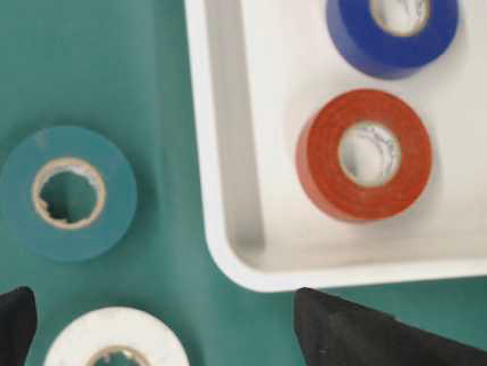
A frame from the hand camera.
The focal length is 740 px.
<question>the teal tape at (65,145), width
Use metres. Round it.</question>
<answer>roughly 0.07 metres</answer>
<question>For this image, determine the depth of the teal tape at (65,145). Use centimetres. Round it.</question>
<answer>roughly 38 centimetres</answer>
